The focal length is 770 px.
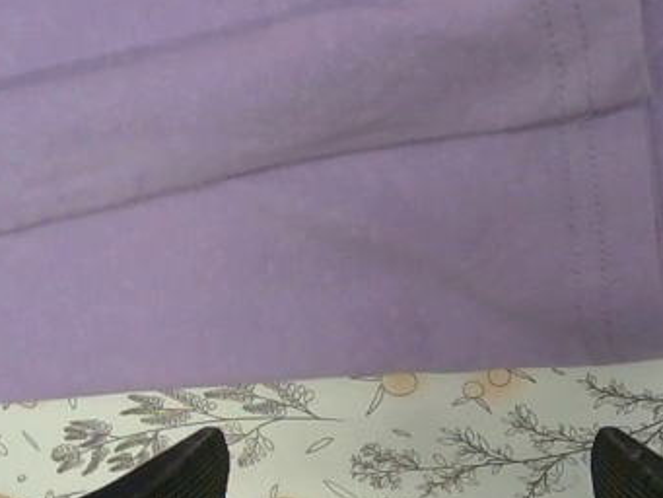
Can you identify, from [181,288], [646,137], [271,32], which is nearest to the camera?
[646,137]

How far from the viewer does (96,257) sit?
0.24 m

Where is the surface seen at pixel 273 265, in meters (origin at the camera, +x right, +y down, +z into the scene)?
(-0.016, 0.005, 0.225)

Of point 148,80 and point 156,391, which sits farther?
point 156,391

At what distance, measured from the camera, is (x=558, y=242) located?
0.642ft

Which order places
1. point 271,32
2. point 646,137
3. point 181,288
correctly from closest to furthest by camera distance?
point 646,137
point 271,32
point 181,288

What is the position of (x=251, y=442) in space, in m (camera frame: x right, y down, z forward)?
(-0.026, 0.064, 0.249)

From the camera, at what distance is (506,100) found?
0.19 m

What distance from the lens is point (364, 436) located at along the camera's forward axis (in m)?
0.24

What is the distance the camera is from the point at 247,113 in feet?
0.70

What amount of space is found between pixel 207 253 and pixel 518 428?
105 millimetres

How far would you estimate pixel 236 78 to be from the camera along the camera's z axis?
211mm

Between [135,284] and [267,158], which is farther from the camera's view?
[135,284]

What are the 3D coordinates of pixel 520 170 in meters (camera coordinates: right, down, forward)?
(0.048, -0.020, 0.195)

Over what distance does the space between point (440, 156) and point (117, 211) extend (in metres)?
0.10

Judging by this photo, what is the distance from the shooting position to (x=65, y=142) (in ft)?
0.76

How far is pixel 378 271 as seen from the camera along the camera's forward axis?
0.22m

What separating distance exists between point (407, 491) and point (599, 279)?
0.10 m

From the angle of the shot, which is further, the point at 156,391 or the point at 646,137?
the point at 156,391

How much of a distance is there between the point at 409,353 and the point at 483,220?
45mm

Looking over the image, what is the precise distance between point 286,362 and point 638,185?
0.372ft

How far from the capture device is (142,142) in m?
0.23

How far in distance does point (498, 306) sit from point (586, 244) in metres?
0.03
